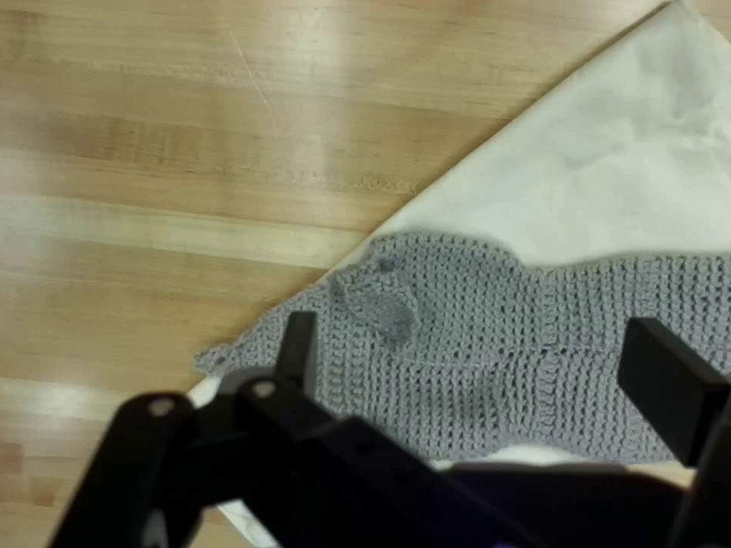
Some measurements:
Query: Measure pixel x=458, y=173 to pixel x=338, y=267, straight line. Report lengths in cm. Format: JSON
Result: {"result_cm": 9.3}
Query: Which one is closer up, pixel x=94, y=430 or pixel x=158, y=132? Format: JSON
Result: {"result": "pixel x=158, y=132"}
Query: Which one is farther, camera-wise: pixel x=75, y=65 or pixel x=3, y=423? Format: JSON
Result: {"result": "pixel x=3, y=423"}
